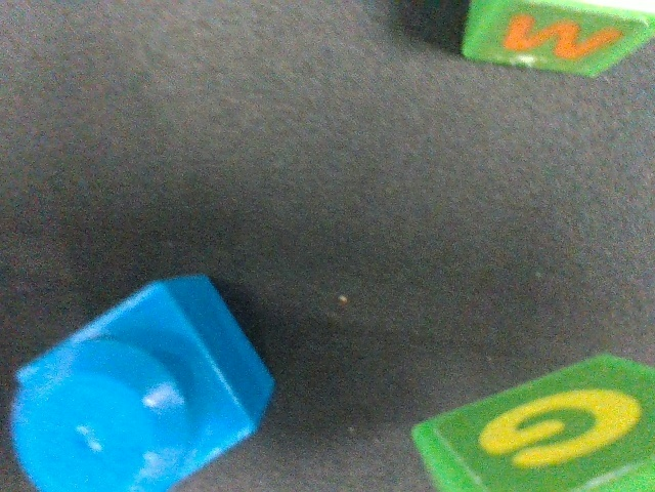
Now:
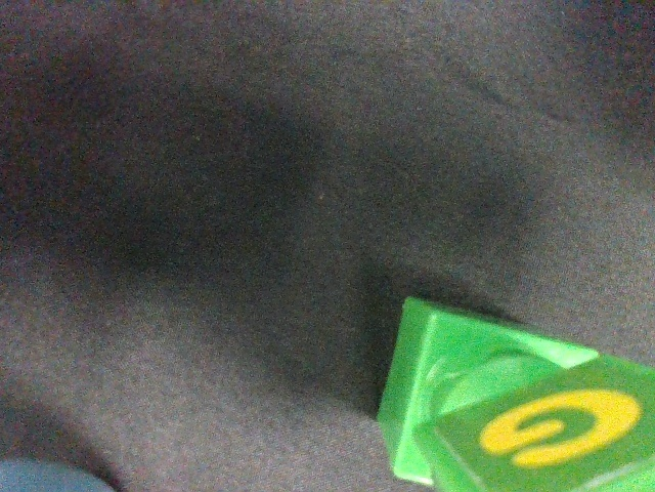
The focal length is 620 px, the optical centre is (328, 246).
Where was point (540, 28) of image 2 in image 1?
out of view
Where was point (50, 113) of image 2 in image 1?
out of view
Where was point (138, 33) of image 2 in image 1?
out of view
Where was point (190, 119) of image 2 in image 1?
out of view
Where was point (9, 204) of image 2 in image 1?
out of view
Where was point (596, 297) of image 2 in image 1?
out of view
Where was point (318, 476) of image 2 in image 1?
out of view
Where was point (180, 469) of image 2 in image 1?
out of view
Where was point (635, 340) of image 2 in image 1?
out of view
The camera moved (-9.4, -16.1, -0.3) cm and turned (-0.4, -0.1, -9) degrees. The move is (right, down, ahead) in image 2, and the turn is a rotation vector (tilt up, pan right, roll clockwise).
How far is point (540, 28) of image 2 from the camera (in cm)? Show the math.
In image 1: out of view, so can't triangulate
Depth ≈ 14.8 cm
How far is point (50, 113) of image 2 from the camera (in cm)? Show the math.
In image 1: out of view, so can't triangulate
Depth ≈ 15.0 cm
